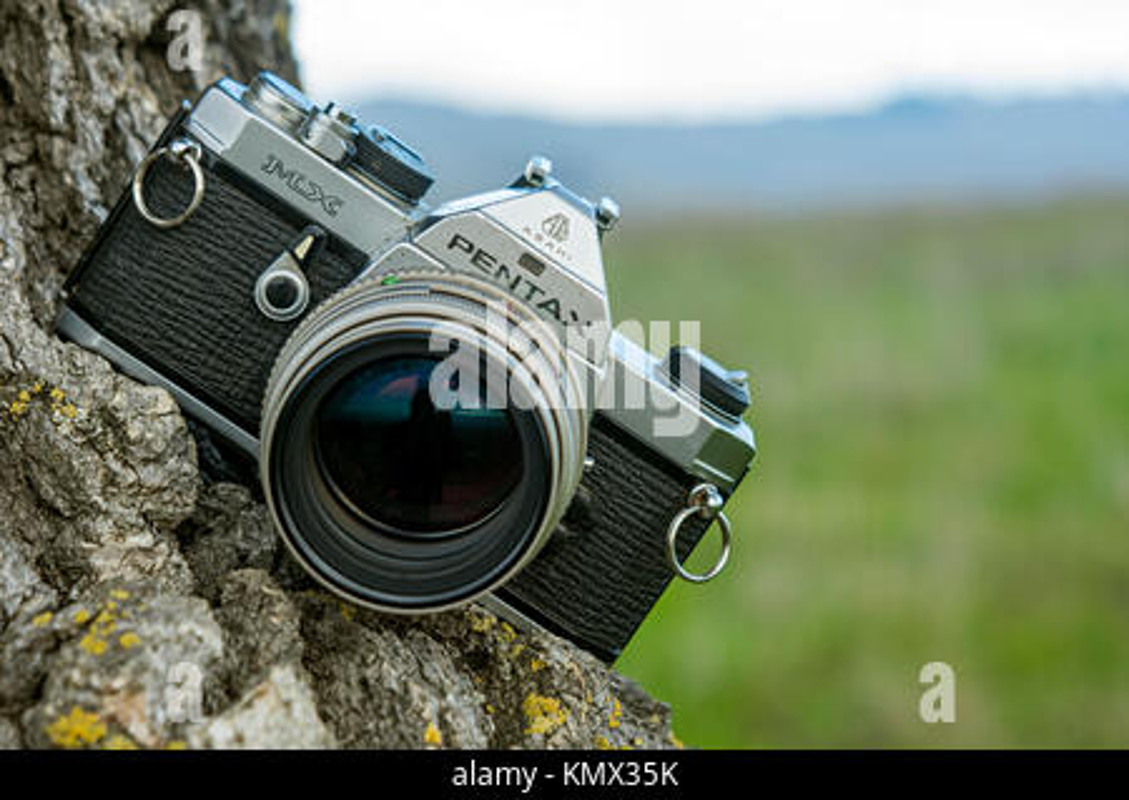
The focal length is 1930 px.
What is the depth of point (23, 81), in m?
0.421
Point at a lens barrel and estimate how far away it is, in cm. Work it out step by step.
Position in the image: (420, 440)
Edge pixels: (360, 603), (480, 279)
Apparent size = √((480 - 360)² + (603 - 279)²) = 346 px
Real size ≈ 6.2 cm
Depth = focal length · real size / apparent size = 1930 · 6.2 / 346 = 34.6 cm
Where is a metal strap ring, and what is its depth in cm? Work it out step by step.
Position in the image: (706, 510)
Edge pixels: (693, 583), (708, 485)
Apparent size = √((708 - 693)² + (583 - 485)²) = 99 px
Real size ≈ 2.0 cm
Depth = focal length · real size / apparent size = 1930 · 2.0 / 99 = 39.0 cm
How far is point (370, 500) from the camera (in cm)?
35.6
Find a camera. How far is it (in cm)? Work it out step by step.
Position in the image: (410, 369)
Edge pixels: (134, 184), (716, 570)
Apparent size = √((716 - 134)² + (570 - 184)²) = 698 px
Real size ≈ 13.5 cm
Depth = focal length · real size / apparent size = 1930 · 13.5 / 698 = 37.3 cm
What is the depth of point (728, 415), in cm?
38.5
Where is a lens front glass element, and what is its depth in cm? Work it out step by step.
Position in the image: (415, 450)
Edge pixels: (317, 410), (513, 490)
Apparent size = √((513 - 317)² + (490 - 410)²) = 212 px
Real size ≈ 3.9 cm
Depth = focal length · real size / apparent size = 1930 · 3.9 / 212 = 35.5 cm
